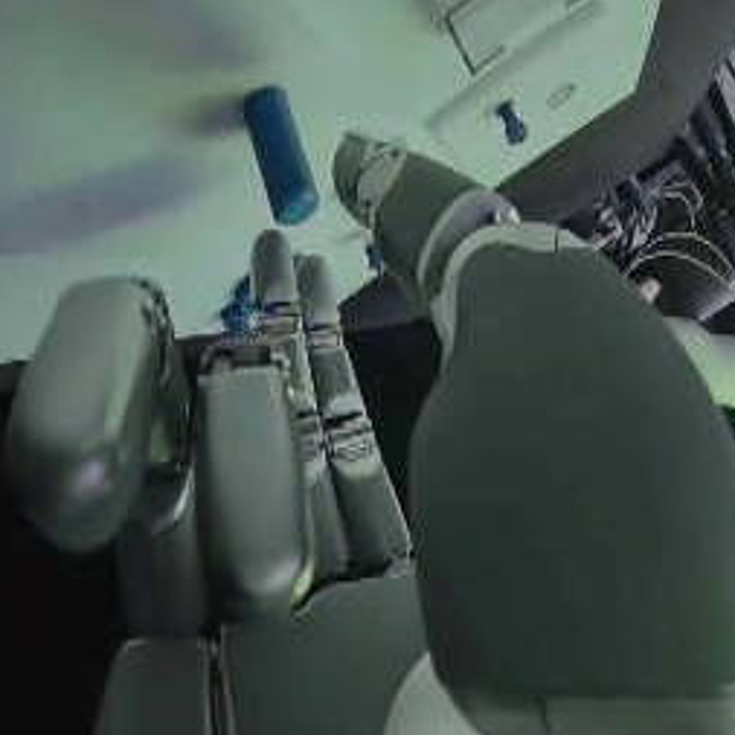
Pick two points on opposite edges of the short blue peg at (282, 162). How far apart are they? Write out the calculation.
True size ≈ 4.5 cm
Endpoints: (259, 88), (300, 221)
Size in the image = √((300 - 259)² + (221 - 88)²) = 139 px
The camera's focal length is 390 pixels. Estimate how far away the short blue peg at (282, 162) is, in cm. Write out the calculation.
Distance from the camera = focal length × true size / size in the image = 390 × 4.5 / 139 = 12.6 cm
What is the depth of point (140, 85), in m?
0.097
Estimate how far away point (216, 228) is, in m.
0.188
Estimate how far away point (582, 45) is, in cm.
19.8
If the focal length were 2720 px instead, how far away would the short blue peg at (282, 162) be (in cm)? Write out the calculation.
Distance from the camera = focal length × true size / size in the image = 2720 × 4.5 / 139 = 88.1 cm
